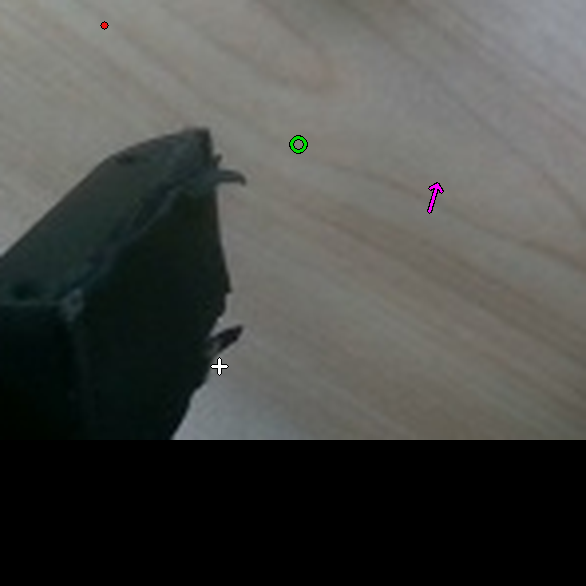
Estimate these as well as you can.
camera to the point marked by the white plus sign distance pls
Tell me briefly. Roughly 4.9 inches.
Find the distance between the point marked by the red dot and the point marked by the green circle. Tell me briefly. Estimated: 1.2 inches.
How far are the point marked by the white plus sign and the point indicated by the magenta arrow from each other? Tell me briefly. Just about 1.5 inches.
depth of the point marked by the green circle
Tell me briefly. Somewhere near 4.8 inches.
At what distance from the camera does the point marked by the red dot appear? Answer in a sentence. I'd say 4.9 inches.
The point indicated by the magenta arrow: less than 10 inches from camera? Yep
